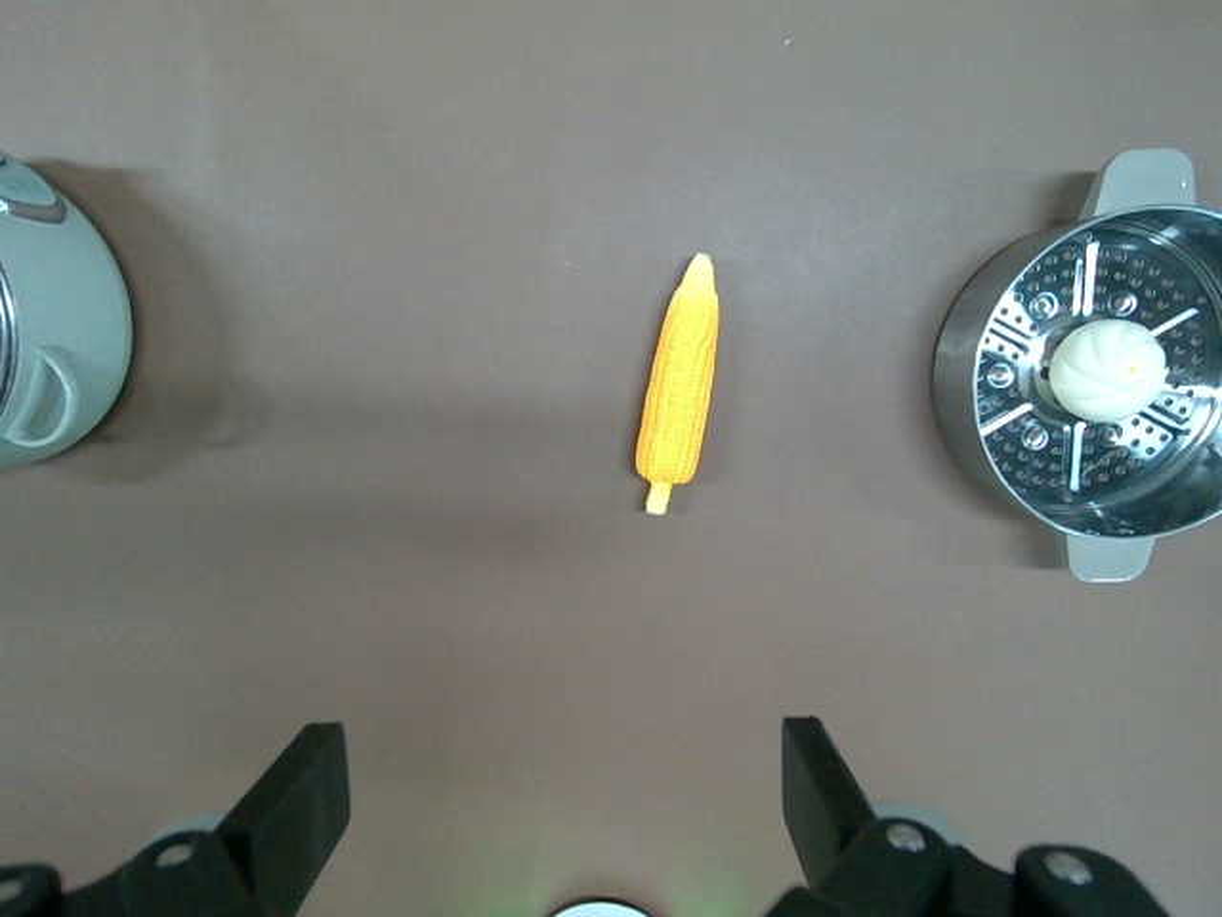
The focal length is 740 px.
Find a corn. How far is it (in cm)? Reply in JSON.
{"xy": [669, 444], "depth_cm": 57.4}
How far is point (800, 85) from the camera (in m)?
0.558
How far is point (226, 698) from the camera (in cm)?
67.9
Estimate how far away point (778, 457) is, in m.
0.614
